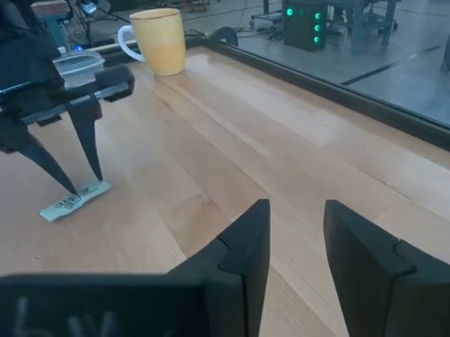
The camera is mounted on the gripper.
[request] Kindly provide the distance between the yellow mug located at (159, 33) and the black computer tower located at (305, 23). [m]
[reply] ~3.139 m
